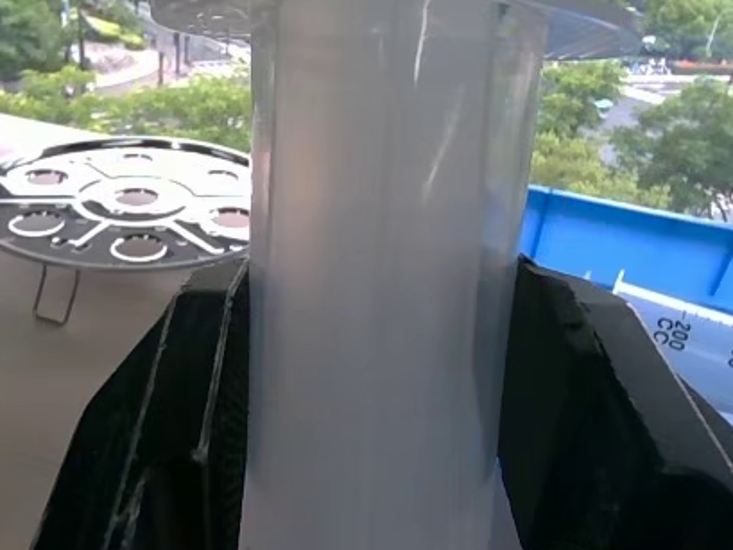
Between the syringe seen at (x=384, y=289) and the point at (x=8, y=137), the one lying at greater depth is the point at (x=8, y=137).
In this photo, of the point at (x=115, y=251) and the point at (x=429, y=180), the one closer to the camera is the point at (x=429, y=180).
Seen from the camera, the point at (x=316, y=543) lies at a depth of 9 cm.
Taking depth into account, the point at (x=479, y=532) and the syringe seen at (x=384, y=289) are 4 cm apart.
